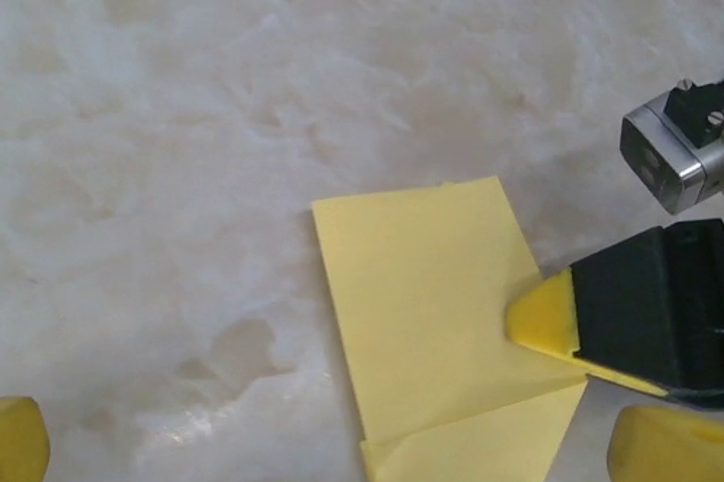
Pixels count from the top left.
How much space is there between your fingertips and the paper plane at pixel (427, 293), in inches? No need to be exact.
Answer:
6
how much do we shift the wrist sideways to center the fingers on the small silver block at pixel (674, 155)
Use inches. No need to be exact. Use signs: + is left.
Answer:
-6
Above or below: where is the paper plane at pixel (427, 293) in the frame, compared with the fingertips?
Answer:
above
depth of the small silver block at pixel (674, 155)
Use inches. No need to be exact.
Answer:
9
